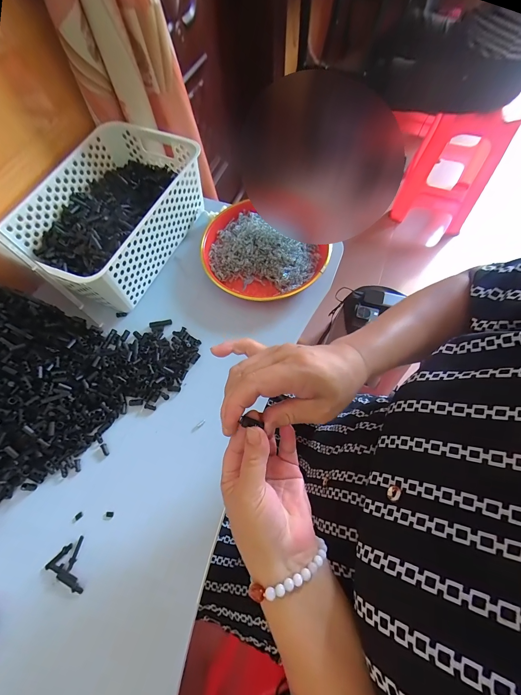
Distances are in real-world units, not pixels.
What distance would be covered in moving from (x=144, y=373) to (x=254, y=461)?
0.262 meters

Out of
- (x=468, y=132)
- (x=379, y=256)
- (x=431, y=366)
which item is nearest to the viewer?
(x=431, y=366)

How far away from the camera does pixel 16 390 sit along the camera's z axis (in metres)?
0.381

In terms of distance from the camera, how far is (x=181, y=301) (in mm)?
487

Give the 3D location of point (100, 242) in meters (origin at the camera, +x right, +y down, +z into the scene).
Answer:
(-0.239, -0.156, 0.424)

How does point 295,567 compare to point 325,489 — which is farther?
point 325,489

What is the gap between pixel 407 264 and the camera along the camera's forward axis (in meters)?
1.507

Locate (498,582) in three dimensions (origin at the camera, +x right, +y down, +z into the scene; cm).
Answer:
(13.0, 12.9, 15.3)

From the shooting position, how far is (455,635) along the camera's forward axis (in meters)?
0.150

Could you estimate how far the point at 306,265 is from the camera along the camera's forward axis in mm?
492

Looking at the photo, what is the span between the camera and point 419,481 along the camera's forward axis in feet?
0.693

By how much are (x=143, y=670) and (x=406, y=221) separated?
5.792ft

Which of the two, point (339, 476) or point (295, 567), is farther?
point (339, 476)

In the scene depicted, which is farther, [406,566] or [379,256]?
[379,256]

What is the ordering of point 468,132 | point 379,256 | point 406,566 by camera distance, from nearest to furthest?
point 406,566
point 468,132
point 379,256

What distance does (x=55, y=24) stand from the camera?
0.416m

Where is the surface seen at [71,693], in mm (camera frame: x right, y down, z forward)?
(-192, 351, 275)

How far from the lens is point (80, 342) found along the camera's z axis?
1.400 ft

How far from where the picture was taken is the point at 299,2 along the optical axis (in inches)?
59.11

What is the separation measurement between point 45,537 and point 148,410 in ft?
0.613

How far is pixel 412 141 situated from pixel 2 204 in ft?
6.708

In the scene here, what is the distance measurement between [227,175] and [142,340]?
1.526 meters

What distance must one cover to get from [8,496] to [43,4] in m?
0.668
